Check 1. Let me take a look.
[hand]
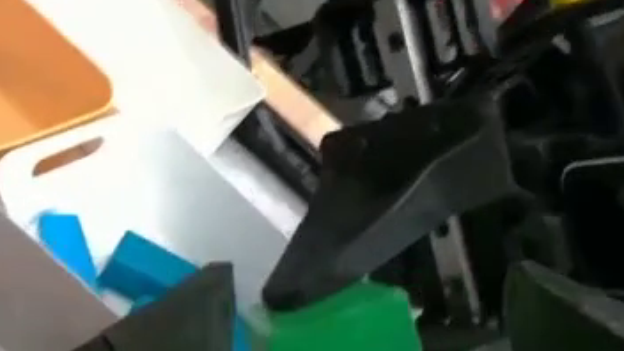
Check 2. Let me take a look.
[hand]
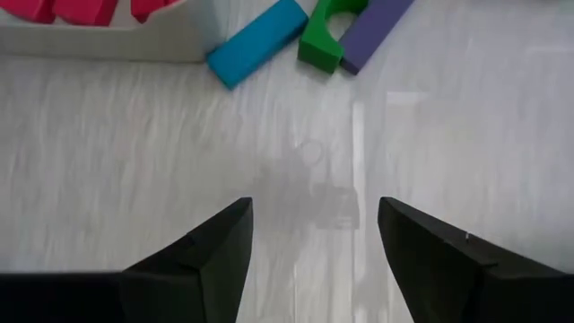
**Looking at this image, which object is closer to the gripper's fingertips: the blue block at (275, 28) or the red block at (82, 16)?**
The blue block.

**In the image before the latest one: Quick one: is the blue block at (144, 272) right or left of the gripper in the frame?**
Left.

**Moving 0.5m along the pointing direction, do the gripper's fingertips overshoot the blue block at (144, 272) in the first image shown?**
Yep.

